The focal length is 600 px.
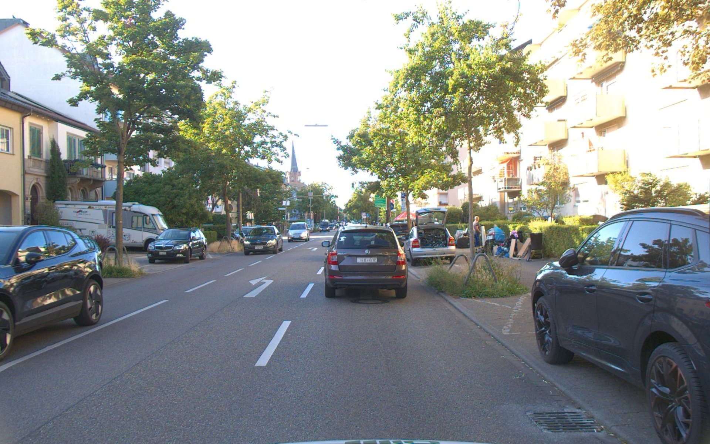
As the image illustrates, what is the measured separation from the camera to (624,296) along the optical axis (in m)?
4.65

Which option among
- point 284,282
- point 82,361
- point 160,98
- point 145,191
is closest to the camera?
point 82,361

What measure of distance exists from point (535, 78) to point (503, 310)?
6347 millimetres

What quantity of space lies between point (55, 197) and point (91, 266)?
100 feet

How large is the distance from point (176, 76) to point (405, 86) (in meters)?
7.81

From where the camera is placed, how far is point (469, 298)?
12.3 meters

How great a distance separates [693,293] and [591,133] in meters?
34.3

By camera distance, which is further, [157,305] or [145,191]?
[145,191]

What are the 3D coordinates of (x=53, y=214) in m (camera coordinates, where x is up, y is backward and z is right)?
(0.20, -33.95, -17.45)

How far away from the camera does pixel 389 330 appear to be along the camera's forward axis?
8857 mm

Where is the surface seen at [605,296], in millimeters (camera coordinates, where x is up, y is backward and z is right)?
(-634, -5068, 2076)

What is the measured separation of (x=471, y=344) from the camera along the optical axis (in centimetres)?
783

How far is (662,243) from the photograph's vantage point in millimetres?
4351

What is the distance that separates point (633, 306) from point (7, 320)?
6.77m

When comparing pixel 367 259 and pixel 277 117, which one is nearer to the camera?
pixel 367 259

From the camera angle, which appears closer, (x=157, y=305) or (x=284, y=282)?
(x=157, y=305)

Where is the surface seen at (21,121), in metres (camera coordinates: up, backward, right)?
(5.20, -33.70, -19.16)

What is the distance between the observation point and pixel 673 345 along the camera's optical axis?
4.02 metres

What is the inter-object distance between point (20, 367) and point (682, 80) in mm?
24347

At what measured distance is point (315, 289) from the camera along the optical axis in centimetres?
1402

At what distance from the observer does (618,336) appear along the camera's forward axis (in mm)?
4919

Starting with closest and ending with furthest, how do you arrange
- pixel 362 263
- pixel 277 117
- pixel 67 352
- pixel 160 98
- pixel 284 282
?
pixel 67 352 → pixel 362 263 → pixel 284 282 → pixel 160 98 → pixel 277 117

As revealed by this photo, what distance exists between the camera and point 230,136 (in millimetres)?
33181
